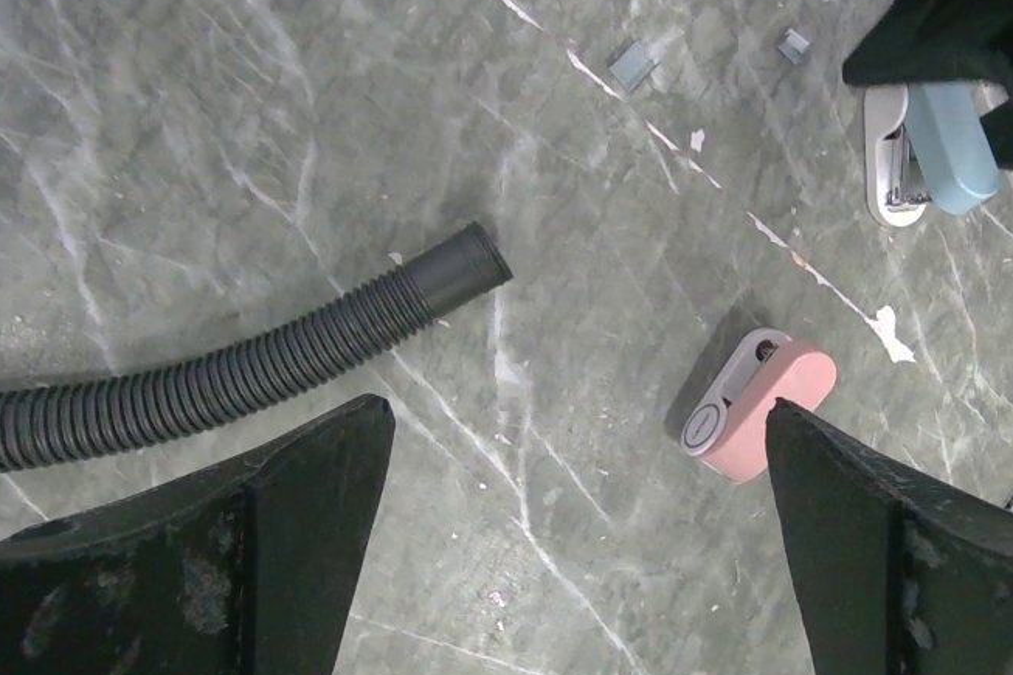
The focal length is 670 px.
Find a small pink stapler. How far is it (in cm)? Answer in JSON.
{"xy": [776, 366], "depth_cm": 26.3}
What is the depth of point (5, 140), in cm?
20.8
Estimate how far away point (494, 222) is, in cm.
25.6
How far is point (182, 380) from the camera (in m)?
0.215
